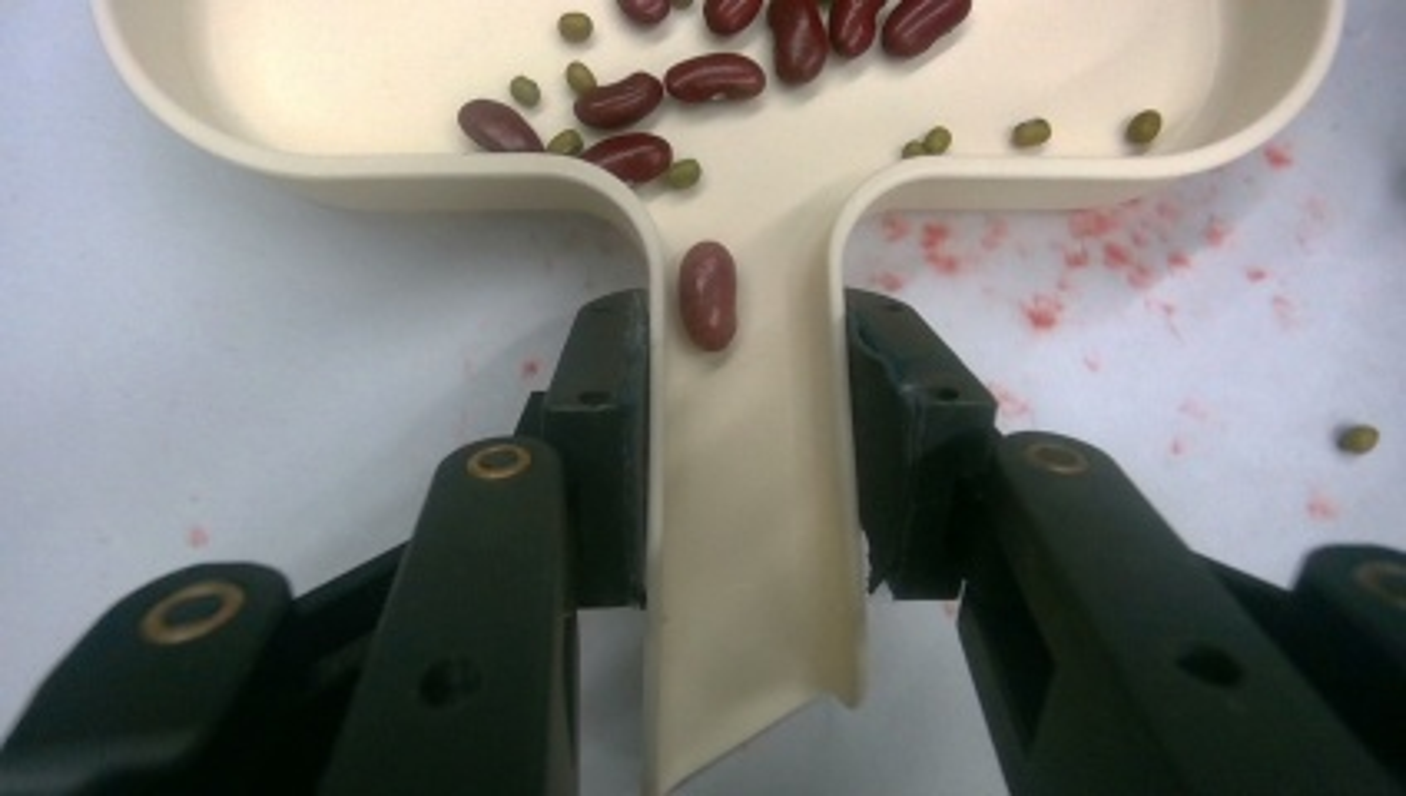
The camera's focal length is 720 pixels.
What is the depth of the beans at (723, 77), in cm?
10.8
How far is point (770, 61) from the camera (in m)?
0.110
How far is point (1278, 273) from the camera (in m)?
0.120
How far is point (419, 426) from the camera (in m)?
0.114
